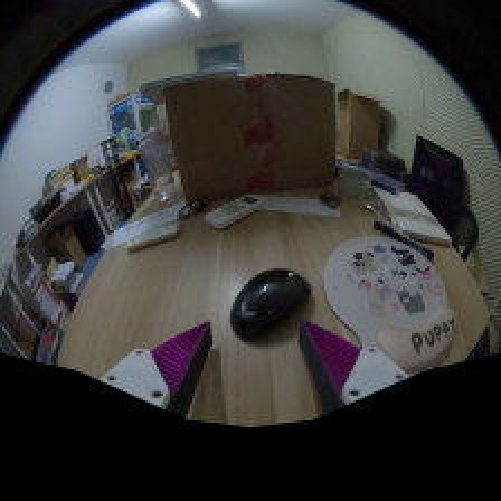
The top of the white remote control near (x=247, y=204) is 2.0 centimetres above the tabletop.
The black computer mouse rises 3.0 centimetres from the tabletop.
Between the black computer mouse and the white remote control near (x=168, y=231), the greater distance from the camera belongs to the white remote control.
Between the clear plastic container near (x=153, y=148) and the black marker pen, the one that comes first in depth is the black marker pen.
